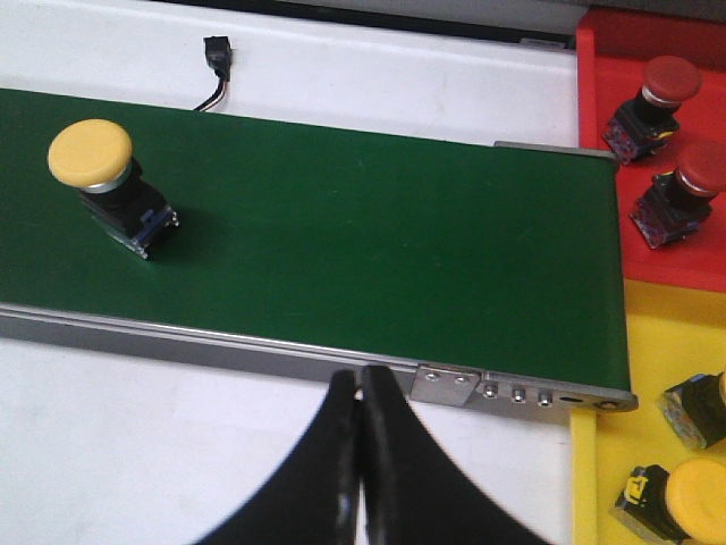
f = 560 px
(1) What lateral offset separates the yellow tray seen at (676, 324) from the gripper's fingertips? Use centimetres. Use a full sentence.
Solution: Seen from the wrist camera, the yellow tray seen at (676, 324) is offset from the fingertips by 20.5 centimetres to the right.
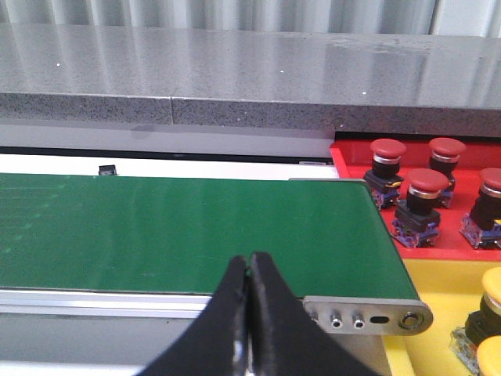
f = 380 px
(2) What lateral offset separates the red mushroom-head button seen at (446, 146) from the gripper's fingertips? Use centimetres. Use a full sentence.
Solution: Seen from the wrist camera, the red mushroom-head button seen at (446, 146) is offset from the fingertips by 21.2 centimetres to the right.
